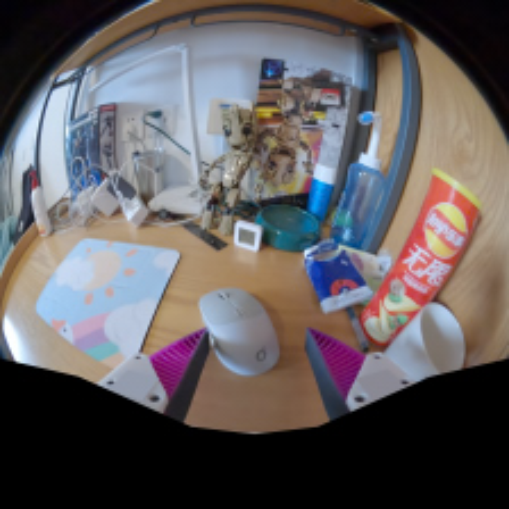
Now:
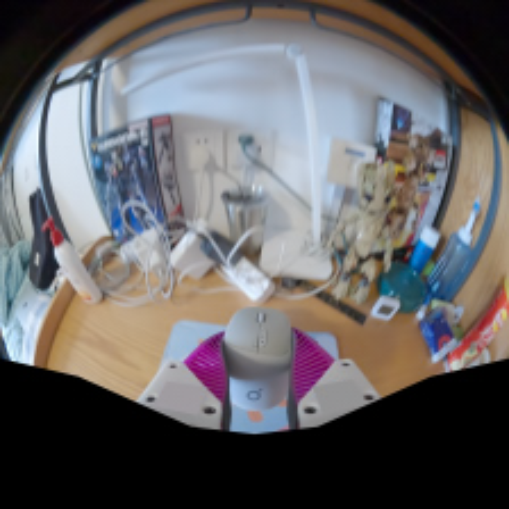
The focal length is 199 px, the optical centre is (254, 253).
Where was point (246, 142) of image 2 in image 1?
[155, 115]
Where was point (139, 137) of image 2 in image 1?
[92, 119]
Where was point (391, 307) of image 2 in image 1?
[252, 233]
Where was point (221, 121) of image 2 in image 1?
[144, 104]
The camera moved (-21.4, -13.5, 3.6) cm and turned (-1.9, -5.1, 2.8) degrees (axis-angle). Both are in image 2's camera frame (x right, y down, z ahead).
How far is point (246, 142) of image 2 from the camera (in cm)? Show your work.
Match in image 1: (155, 115)
Lens distortion: too large to triangulate
Depth by eye ≈ 32.5 cm
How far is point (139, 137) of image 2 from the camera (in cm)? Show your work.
Match in image 1: (92, 119)
Lens distortion: too large to triangulate
Depth by eye ≈ 26.7 cm
